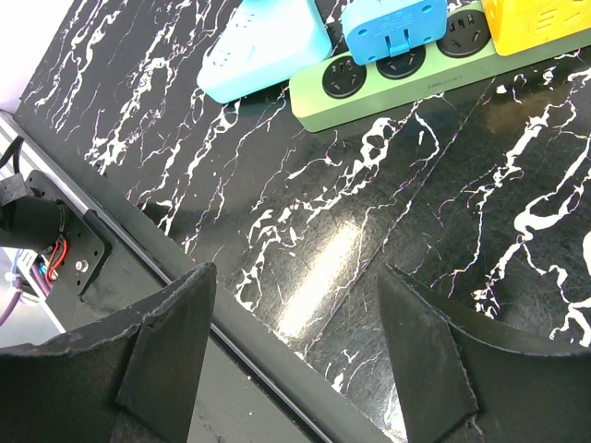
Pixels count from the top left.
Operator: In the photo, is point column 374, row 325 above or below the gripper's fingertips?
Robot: Below
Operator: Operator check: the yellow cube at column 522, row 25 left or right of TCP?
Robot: Right
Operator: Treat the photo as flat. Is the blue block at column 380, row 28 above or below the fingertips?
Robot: Above
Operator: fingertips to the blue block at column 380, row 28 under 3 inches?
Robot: No
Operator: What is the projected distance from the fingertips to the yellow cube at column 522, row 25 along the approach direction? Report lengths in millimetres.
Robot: 145 millimetres
